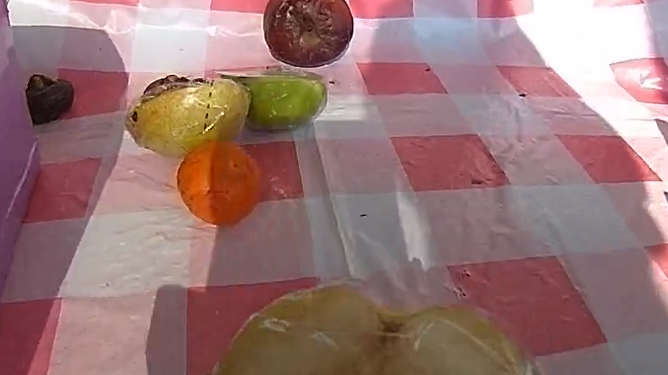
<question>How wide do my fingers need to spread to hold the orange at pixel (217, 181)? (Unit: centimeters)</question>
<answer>4.0</answer>
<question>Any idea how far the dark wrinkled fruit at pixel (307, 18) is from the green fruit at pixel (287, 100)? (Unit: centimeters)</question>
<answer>9.7</answer>
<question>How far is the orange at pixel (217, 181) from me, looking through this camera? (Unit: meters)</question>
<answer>0.239</answer>
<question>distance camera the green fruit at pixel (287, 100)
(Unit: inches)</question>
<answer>11.8</answer>
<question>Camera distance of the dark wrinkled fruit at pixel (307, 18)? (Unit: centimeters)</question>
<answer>35.9</answer>
